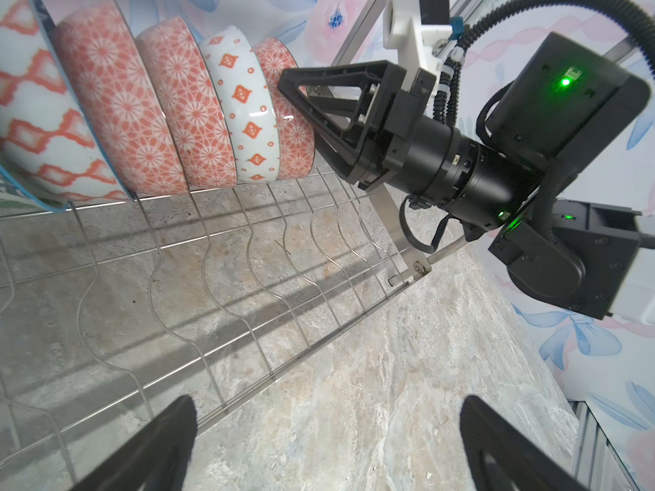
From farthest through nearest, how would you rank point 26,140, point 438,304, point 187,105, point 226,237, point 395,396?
point 438,304, point 395,396, point 226,237, point 187,105, point 26,140

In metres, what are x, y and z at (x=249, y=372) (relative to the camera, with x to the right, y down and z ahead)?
(-0.069, 0.106, 0.244)

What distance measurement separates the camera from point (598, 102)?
0.141 meters

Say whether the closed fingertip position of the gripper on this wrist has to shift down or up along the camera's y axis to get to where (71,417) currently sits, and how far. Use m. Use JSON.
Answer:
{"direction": "down", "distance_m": 0.051}

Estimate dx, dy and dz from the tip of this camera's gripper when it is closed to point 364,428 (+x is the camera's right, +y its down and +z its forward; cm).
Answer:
(3.8, 12.2, 18.4)

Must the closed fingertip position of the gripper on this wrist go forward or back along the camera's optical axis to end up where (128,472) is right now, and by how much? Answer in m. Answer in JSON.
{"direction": "back", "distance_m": 0.031}

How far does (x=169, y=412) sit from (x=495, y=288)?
58.7 cm

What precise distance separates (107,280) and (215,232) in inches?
3.67

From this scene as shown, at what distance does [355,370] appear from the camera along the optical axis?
0.979 ft

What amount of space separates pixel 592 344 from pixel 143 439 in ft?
2.322

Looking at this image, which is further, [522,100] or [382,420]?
[382,420]

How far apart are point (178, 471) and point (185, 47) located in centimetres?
20.8

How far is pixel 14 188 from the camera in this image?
0.451 feet

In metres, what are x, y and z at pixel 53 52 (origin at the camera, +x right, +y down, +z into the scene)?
(-0.129, -0.085, 0.133)

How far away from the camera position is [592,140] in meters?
0.148

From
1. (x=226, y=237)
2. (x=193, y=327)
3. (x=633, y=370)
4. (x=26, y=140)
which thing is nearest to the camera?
(x=26, y=140)

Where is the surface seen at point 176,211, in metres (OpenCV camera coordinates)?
(-0.146, -0.031, 0.269)

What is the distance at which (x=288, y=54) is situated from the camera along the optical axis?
0.228 m

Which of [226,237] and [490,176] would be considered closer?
[490,176]

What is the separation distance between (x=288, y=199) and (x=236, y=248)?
3.84 inches

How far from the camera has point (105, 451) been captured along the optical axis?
179 millimetres

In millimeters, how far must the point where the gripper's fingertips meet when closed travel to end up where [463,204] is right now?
162

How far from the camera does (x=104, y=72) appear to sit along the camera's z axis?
15.2 centimetres

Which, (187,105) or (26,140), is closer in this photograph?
(26,140)

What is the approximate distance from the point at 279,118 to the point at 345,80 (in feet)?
0.197

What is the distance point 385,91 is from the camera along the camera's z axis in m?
0.177

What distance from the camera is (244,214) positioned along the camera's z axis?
307mm
